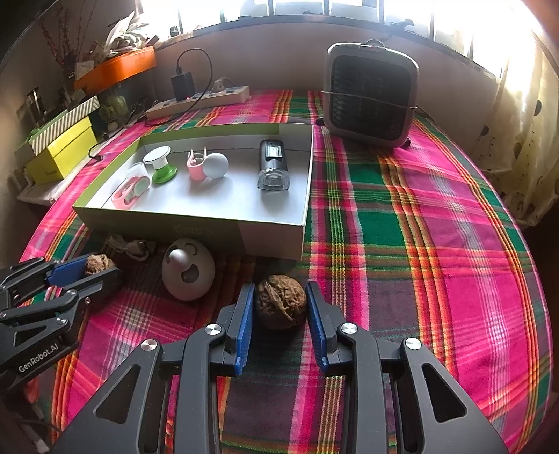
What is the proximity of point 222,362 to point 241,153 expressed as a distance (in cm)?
21.8

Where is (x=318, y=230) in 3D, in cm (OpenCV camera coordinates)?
(3.1, -0.3, 16.0)

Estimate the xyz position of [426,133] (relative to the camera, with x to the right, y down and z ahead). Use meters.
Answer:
(0.275, -0.185, 0.295)

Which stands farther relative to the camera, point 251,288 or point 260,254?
point 260,254

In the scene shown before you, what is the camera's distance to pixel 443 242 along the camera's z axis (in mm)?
144

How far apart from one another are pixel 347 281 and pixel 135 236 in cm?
17.3

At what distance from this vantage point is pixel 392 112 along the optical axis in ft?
0.633

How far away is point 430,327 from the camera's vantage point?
0.341 ft

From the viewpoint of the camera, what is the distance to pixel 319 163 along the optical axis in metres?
0.218

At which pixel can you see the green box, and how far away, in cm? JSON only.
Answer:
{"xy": [269, 241], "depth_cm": 12.9}

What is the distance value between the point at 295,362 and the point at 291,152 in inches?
7.99

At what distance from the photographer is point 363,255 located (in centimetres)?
14.3

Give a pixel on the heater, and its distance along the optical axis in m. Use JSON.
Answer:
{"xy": [370, 98], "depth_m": 0.191}

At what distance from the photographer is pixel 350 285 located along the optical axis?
0.426 feet

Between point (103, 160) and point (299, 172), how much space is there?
0.367m

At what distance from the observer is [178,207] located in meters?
0.183

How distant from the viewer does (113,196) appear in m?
0.176

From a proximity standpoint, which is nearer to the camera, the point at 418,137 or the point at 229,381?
the point at 229,381
